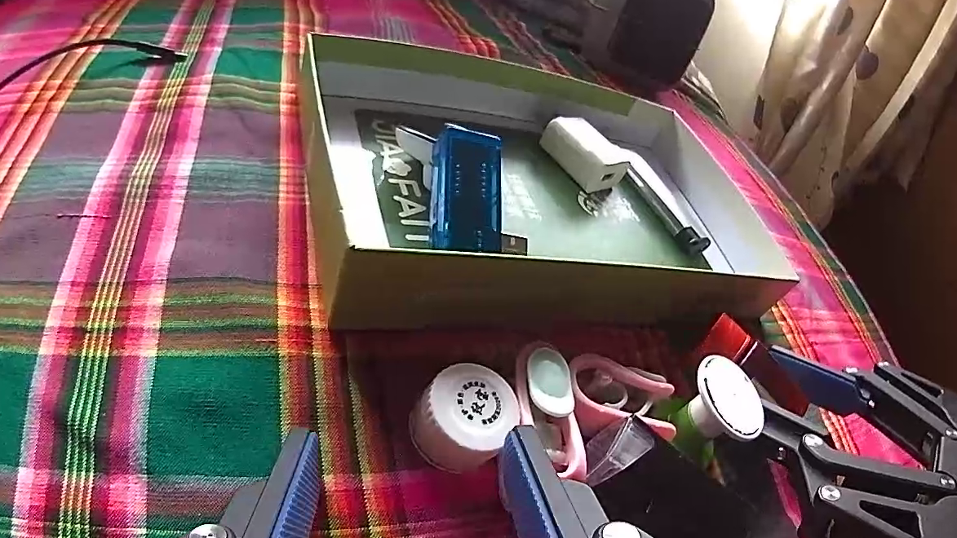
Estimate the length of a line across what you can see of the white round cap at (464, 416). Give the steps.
True span ~ 3.1 cm
Edges: (431, 464), (496, 372)
Span in the image = sqrt((496 - 431)**2 + (464 - 372)**2) = 113 px
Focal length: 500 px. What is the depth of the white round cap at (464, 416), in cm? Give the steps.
Distance = focal length * true span / span in the image = 500 * 3.1 / 113 = 13.7 cm
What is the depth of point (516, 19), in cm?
44.1
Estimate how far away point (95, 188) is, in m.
0.162
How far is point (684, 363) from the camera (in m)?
0.193
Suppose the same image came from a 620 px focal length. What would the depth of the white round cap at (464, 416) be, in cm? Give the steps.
Distance = focal length * true span / span in the image = 620 * 3.1 / 113 = 17.0 cm
